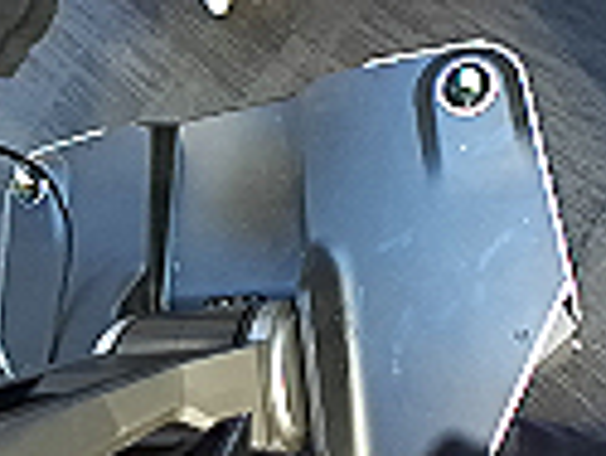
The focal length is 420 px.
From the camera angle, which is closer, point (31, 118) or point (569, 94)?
point (569, 94)

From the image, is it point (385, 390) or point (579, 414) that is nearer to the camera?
point (385, 390)

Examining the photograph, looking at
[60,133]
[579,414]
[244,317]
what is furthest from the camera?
[60,133]

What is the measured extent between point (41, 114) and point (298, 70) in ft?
1.939

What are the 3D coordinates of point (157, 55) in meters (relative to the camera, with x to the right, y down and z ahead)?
(-0.293, -0.349, 0.869)

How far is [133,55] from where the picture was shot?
0.887m

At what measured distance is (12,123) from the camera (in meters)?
0.971

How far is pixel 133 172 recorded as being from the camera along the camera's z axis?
0.485m

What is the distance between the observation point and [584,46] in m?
0.642

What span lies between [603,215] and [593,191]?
0.038m

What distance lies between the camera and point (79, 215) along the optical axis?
0.505 m

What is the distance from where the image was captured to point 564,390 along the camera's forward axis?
0.590m

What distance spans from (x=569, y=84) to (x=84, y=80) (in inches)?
36.49

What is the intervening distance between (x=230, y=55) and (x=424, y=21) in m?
0.362

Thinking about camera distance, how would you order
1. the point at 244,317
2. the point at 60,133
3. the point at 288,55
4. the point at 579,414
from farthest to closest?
the point at 60,133, the point at 288,55, the point at 579,414, the point at 244,317

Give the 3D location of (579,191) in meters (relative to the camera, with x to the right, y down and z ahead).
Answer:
(0.416, -0.055, 0.620)

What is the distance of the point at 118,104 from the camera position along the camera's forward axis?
2.912ft

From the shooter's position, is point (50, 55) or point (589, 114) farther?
point (50, 55)

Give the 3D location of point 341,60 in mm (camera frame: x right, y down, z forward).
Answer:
(70, -298, 755)

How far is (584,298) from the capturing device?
0.595 metres

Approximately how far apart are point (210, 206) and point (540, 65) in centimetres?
56.7

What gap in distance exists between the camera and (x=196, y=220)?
0.461 meters

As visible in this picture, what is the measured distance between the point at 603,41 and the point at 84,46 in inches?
38.69
